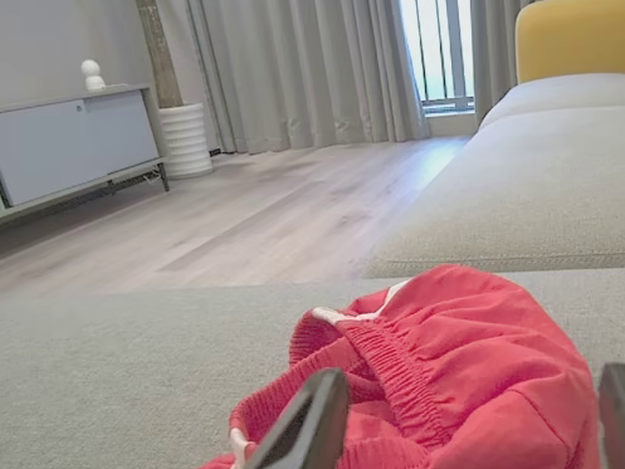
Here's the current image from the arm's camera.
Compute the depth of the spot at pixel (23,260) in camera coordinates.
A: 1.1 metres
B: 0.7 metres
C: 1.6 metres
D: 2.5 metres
D
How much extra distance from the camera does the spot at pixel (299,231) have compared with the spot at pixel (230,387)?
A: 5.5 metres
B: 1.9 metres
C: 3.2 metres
B
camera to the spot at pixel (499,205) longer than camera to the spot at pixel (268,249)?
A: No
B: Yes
A
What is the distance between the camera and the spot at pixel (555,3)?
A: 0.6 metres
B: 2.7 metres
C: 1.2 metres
B
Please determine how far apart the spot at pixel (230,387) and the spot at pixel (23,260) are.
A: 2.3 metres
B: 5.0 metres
A
